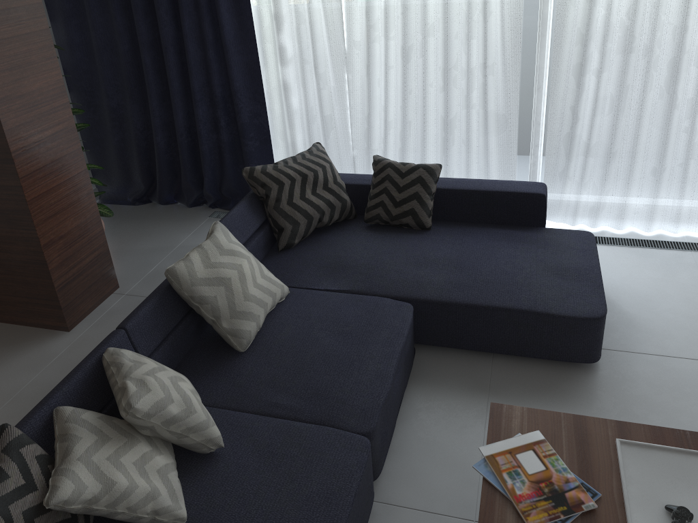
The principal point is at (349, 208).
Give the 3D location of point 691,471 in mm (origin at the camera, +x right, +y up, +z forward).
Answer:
(1030, -794, 1810)

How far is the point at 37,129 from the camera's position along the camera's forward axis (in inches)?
118

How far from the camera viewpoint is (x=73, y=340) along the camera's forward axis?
322cm

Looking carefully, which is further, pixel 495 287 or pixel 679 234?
pixel 679 234

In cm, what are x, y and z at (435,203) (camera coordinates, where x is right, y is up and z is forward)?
(51, 2, 351)

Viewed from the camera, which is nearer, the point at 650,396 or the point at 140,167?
the point at 650,396

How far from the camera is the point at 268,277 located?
109 inches

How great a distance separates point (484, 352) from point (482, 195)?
93 centimetres

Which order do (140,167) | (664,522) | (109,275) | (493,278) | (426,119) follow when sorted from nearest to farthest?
1. (664,522)
2. (493,278)
3. (109,275)
4. (426,119)
5. (140,167)

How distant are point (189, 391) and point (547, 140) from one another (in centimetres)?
269

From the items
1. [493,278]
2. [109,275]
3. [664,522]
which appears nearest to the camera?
[664,522]

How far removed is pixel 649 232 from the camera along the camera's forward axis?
3819 millimetres

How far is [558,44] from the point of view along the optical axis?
11.5ft

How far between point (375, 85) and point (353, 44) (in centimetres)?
30

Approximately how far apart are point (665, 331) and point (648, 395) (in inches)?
19.6

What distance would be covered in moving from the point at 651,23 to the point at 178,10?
2976mm

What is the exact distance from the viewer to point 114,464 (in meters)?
1.73

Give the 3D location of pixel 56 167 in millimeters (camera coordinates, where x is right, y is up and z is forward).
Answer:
(-1522, 208, 3129)

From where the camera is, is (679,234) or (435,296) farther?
(679,234)

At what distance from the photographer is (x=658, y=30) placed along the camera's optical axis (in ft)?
11.0

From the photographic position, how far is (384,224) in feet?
11.3

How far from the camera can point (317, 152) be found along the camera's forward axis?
3.52 m

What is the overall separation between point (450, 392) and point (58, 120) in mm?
2382
